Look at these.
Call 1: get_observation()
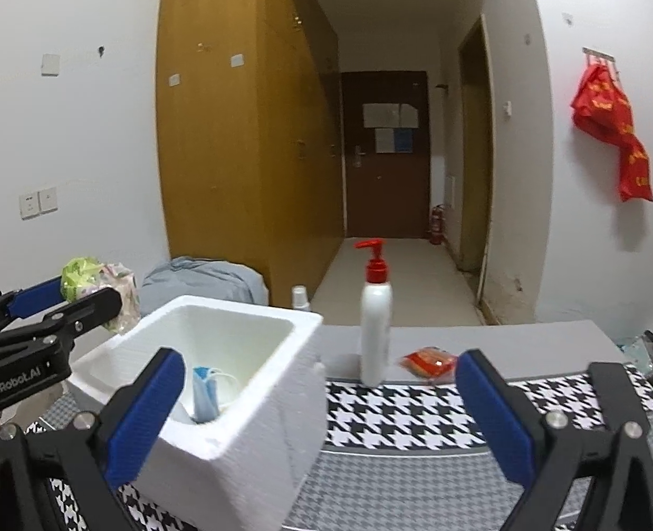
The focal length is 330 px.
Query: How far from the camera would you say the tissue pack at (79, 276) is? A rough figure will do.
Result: ~0.2 m
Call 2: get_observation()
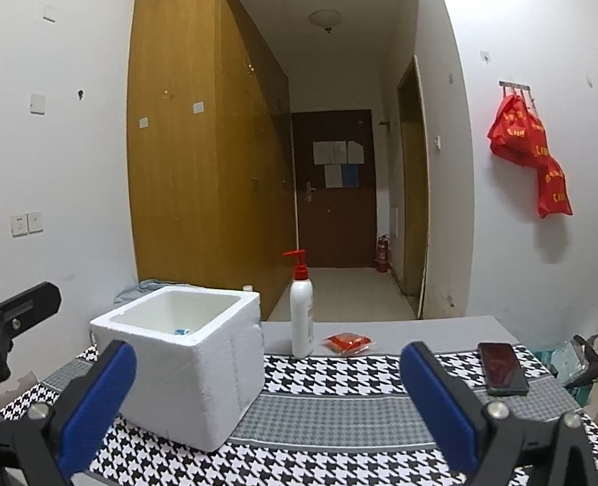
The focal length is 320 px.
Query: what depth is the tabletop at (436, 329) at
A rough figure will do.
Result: ~0.6 m
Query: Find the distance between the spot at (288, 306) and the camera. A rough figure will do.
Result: ~2.9 m
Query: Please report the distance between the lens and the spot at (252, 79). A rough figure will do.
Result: ~2.2 m
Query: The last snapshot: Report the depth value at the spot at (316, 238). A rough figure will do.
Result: ~4.2 m
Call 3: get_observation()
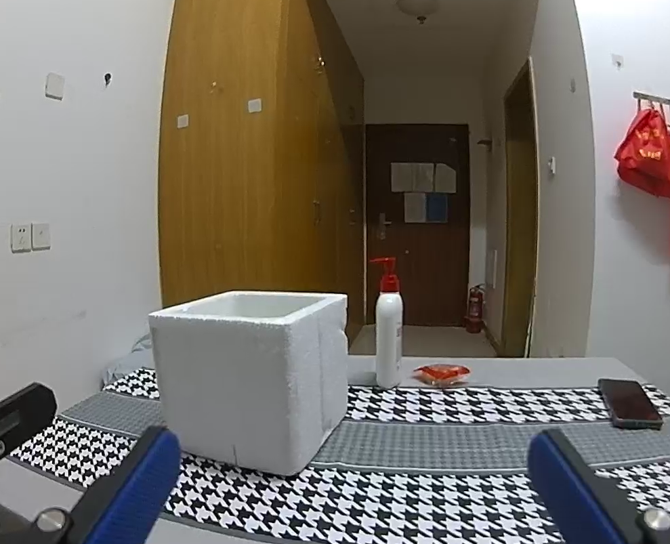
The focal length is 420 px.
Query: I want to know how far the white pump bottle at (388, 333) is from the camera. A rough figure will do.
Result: ~0.6 m
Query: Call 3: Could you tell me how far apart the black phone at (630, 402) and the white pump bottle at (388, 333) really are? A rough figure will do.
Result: ~0.4 m
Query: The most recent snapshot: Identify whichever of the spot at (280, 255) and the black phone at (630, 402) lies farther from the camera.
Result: the spot at (280, 255)
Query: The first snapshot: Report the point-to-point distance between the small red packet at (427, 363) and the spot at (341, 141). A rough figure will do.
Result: ~3.6 m
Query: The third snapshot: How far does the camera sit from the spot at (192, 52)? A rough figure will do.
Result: ~1.7 m
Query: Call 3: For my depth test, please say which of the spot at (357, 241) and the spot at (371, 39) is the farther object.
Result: the spot at (357, 241)
